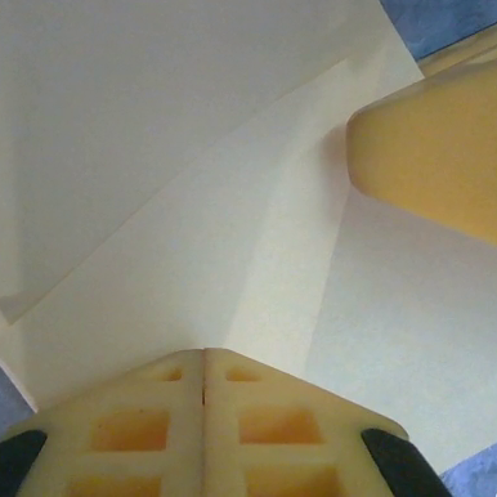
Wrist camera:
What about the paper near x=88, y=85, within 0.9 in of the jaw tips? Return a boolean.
False
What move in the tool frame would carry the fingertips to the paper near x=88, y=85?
Left: 0.7 in, up: 2.1 in, forward: 0.2 in
